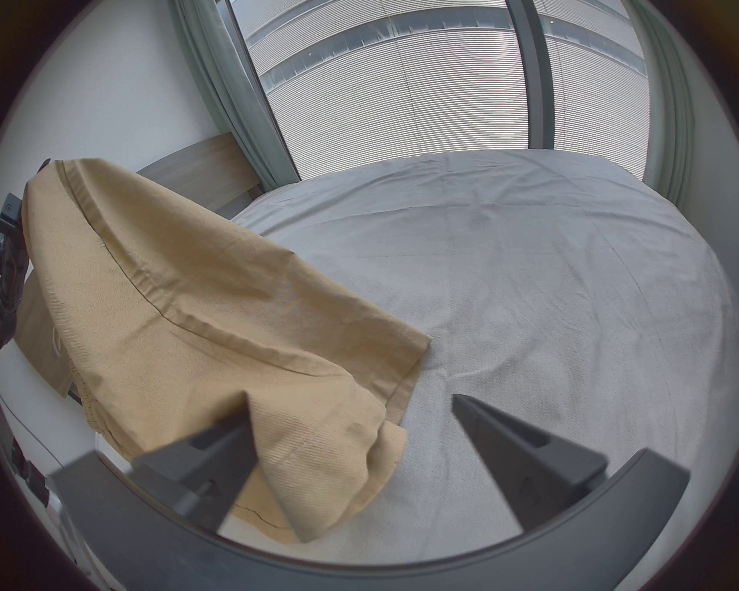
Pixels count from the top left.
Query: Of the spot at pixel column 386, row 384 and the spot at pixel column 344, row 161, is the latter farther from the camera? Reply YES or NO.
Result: YES
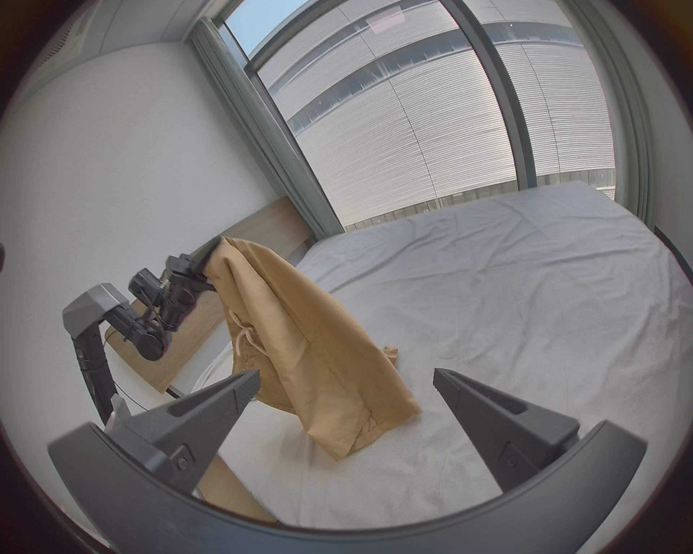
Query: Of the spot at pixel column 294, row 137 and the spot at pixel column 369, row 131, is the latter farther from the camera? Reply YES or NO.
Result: NO
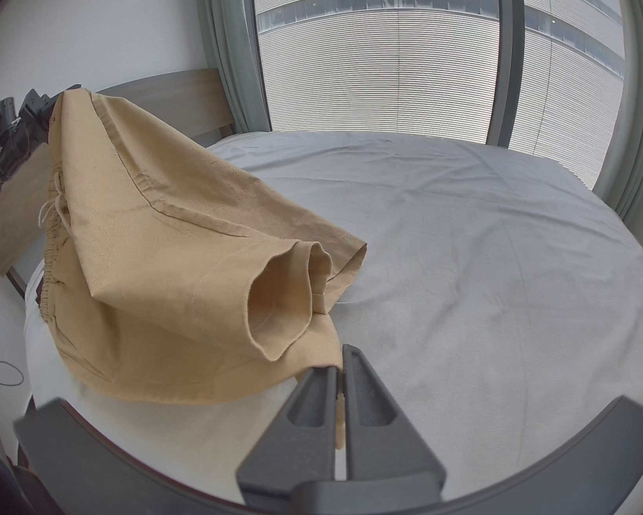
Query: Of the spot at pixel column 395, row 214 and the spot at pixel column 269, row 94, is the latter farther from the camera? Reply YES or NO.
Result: YES
